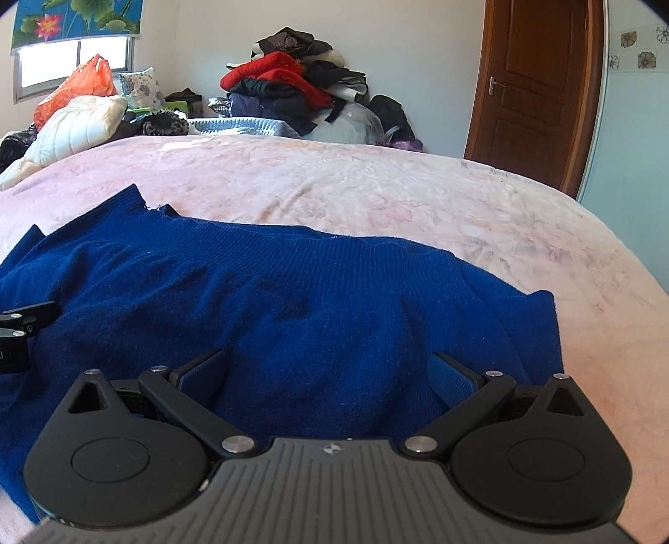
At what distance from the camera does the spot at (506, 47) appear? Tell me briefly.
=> The range from the camera to the spot at (506, 47) is 149.7 cm.
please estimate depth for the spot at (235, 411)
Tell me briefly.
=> In camera coordinates, the spot at (235, 411) has a depth of 11.8 cm.
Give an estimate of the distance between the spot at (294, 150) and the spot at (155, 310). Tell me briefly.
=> Taking depth into account, the spot at (294, 150) and the spot at (155, 310) are 48.3 cm apart.
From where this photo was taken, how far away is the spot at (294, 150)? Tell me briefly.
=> The camera is separated from the spot at (294, 150) by 55.2 cm.
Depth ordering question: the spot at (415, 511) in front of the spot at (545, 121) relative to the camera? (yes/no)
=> yes
